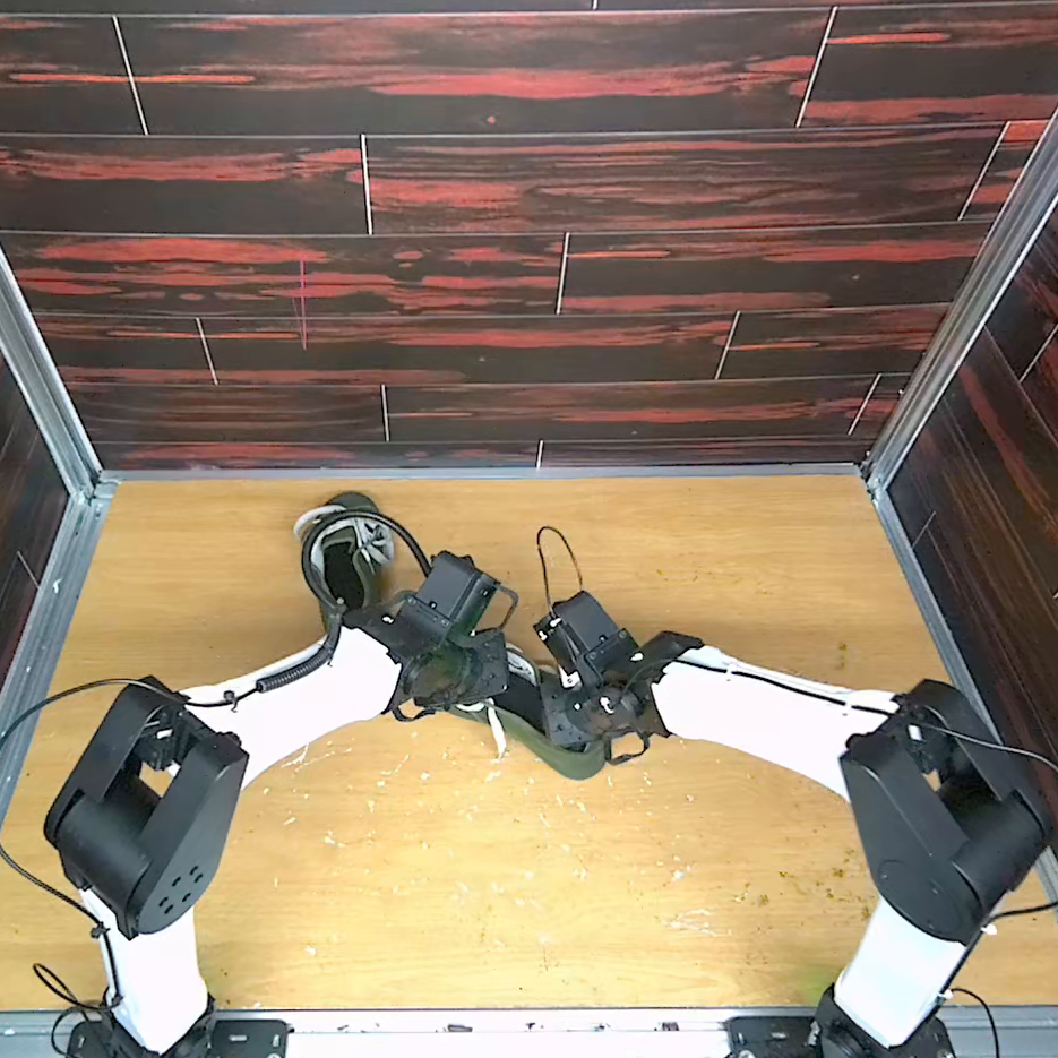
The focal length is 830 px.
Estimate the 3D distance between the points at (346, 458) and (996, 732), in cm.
92.5
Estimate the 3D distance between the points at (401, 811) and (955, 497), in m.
0.817
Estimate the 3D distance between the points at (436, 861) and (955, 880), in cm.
52.1
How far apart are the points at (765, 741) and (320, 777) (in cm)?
52.5
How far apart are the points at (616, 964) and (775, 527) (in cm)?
63.8
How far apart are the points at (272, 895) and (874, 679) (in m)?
0.744
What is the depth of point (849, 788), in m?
0.494
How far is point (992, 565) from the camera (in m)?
1.005
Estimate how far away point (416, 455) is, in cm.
123.5
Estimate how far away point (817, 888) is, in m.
0.856
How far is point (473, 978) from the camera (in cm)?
80.6
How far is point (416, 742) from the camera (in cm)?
96.0
